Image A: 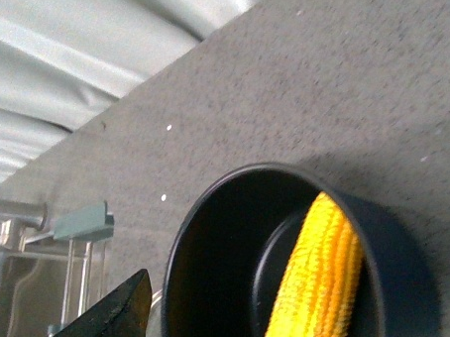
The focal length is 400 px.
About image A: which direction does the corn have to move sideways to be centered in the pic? Left.
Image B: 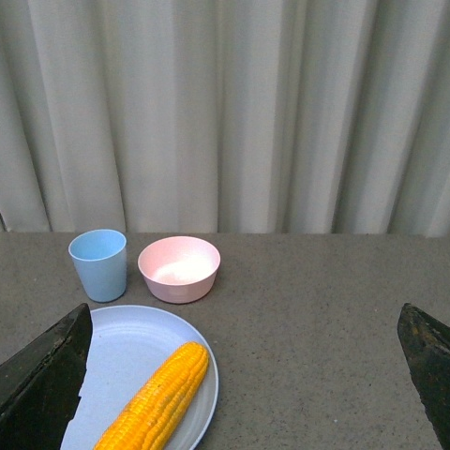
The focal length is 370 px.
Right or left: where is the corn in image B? Left.
